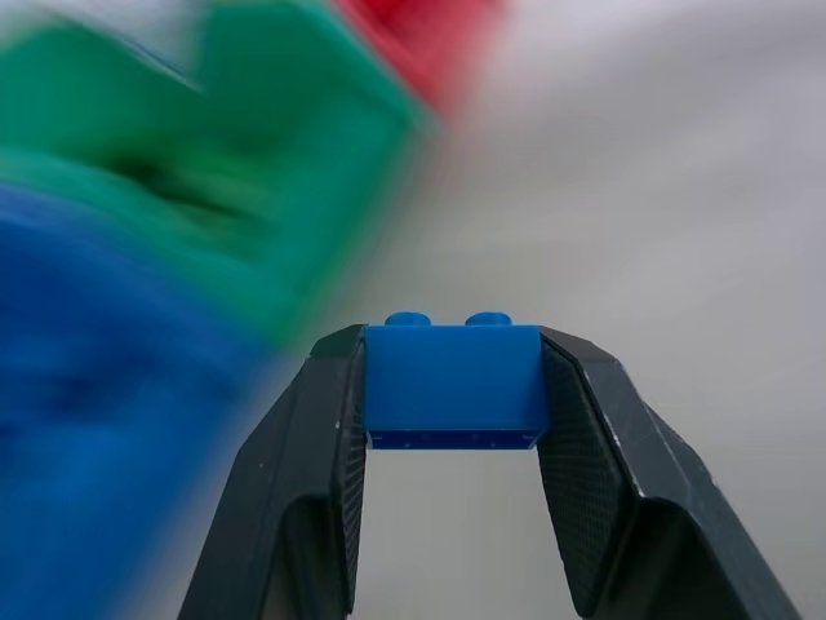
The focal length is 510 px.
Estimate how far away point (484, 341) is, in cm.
9.1
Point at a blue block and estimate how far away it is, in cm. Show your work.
Location: (445, 386)
Edges: (456, 326), (456, 448)
Span in pixels = 448 − 326 = 122 px
Actual span ≈ 2.2 cm
Distance from the camera = focal length × actual span / span in pixels = 510 × 2.2 / 122 = 9.2 cm
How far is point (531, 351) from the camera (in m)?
0.091
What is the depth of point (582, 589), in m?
0.070
